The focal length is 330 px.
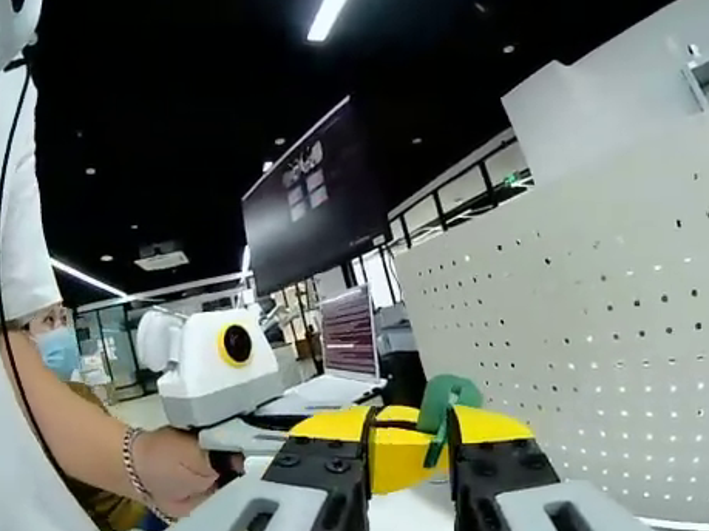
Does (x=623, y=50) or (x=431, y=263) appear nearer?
(x=431, y=263)

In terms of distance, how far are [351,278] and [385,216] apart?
0.331 m

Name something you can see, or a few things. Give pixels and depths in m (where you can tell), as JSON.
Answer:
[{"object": "dark wall display", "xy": [311, 193], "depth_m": 0.799}, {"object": "laptop screen", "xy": [349, 334], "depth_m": 0.872}, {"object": "green hook", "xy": [439, 408]}]

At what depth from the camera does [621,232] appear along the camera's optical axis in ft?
0.604

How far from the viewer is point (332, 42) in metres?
2.003

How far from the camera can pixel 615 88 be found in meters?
1.671

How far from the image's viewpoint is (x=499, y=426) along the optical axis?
0.287 feet

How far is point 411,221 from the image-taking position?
5392mm

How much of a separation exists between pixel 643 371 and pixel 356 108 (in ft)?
2.320

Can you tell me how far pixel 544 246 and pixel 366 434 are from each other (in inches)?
9.79

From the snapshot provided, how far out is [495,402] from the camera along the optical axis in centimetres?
35.1

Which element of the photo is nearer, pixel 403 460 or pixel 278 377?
pixel 403 460

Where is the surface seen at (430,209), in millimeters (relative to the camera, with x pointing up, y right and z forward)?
(870, 1157, 4890)

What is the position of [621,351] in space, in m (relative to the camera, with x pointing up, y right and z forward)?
(-0.074, 0.215, 0.195)

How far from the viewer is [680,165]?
0.420ft

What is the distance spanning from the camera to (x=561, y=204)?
23.1cm

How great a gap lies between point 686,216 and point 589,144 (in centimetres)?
265.0

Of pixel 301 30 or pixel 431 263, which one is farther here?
pixel 301 30
